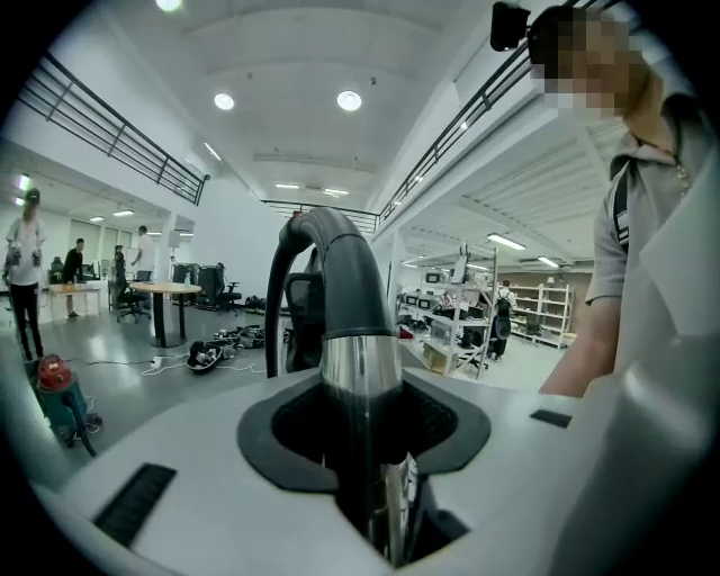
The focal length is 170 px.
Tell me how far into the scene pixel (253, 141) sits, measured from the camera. It's roughly 4.7m from the lens.
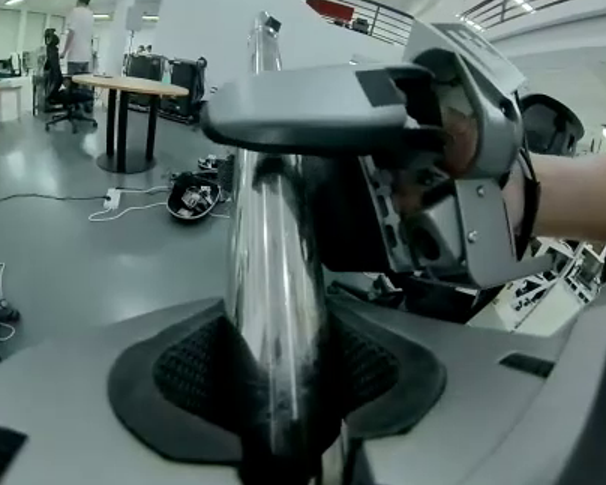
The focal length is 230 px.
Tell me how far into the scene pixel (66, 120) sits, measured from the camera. It's roughly 1.8m from the lens.
